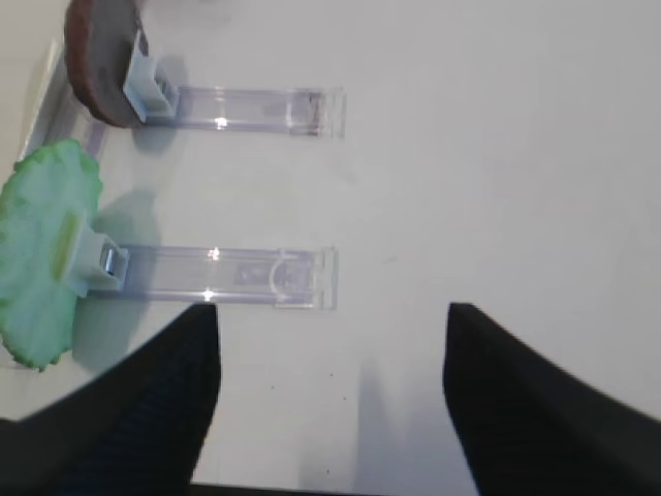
Prompt: depth from camera for the point at (162, 183)
A. 0.21 meters
B. 0.34 meters
Response: B

Prompt: Length of the straight line joining the point at (162, 183) and the point at (589, 155)?
A. 0.29 meters
B. 0.09 meters
C. 0.16 meters
D. 0.52 meters
Response: A

Prompt: What's the as-the-crow-flies distance from the point at (534, 378) to the point at (290, 410)?
A. 0.43 meters
B. 0.22 meters
Response: B

Prompt: distance camera the point at (478, 364)
A. 0.10 meters
B. 0.20 meters
Response: A

Prompt: I need to know: is the point at (534, 378) nearer the camera than the point at (128, 131) is?
A. Yes
B. No
Response: A

Prompt: Pick the nearer of the point at (290, 410) and the point at (119, 204).
A. the point at (119, 204)
B. the point at (290, 410)
Response: B

Prompt: What's the distance from my viewpoint to the point at (589, 155)?
A. 0.73 meters
B. 0.35 meters
C. 0.17 meters
D. 1.53 meters
Response: B

Prompt: The point at (478, 364) to the point at (128, 131), how far?
A. 0.15 meters
B. 0.32 meters
Response: B

